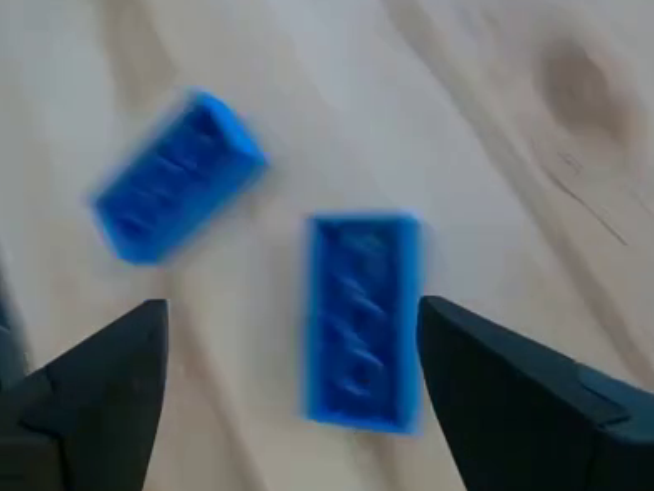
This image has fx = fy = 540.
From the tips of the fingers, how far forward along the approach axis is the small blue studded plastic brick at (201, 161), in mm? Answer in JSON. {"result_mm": 96}
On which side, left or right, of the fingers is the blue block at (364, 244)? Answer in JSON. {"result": "right"}
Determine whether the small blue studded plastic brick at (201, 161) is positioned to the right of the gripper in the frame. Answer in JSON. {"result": false}
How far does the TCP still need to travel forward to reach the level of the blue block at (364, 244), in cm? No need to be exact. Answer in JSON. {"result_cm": 6}
